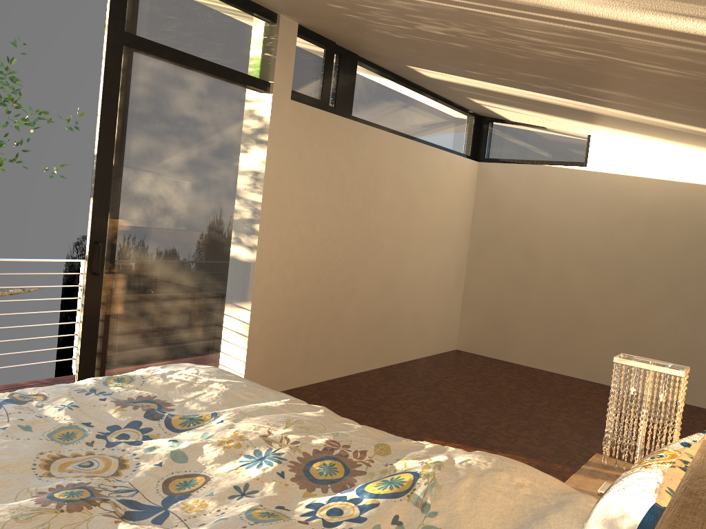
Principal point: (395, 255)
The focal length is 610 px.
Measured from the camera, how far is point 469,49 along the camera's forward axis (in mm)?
3466

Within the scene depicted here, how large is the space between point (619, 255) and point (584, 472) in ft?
11.3

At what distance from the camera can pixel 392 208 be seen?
511cm

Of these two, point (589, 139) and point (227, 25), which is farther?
point (589, 139)

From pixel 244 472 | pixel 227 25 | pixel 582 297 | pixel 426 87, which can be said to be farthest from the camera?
pixel 582 297

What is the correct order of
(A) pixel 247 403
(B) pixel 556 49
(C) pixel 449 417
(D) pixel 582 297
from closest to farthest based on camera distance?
(A) pixel 247 403 < (B) pixel 556 49 < (C) pixel 449 417 < (D) pixel 582 297

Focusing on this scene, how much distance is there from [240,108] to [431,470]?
110 inches

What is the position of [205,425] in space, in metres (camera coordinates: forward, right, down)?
(1.83, -0.57, 0.51)

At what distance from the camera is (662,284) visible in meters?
5.32

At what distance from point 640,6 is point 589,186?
3678mm

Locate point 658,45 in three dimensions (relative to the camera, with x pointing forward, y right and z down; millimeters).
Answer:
(2535, 1093, -873)

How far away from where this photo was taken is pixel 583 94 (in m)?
3.94

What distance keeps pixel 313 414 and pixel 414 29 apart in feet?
7.38

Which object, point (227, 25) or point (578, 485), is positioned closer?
point (578, 485)

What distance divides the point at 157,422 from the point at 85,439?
218 mm

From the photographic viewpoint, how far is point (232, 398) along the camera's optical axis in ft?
6.94

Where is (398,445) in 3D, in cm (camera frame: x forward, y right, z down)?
(183, 1, 57)

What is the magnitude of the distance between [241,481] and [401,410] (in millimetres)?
2751

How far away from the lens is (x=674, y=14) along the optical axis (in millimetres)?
2139

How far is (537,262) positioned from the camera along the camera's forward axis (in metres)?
5.95

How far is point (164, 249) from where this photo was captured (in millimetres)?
3362

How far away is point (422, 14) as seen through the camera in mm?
2980

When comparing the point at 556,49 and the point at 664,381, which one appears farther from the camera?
the point at 556,49
